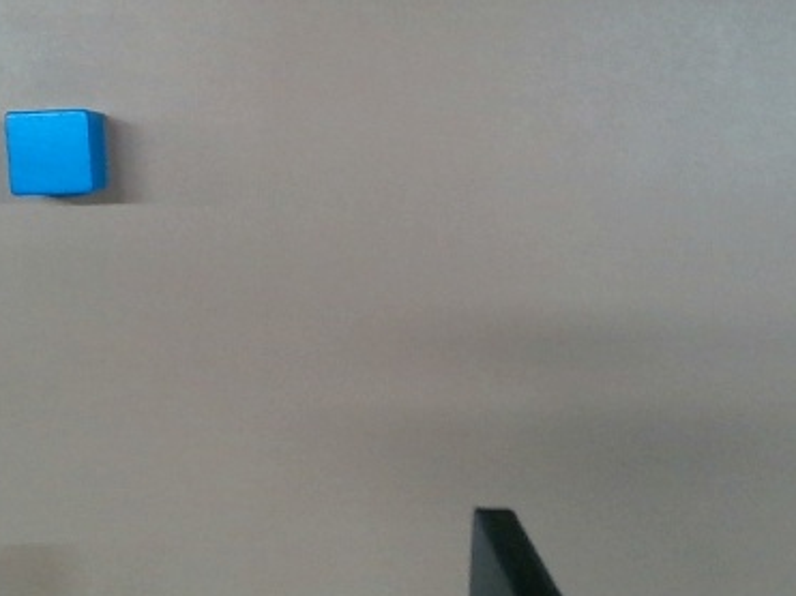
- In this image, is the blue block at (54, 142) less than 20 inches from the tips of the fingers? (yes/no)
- yes
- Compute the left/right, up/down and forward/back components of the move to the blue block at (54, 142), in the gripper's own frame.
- 4.9 inches to the left, then 2.8 inches up, then 13.2 inches forward
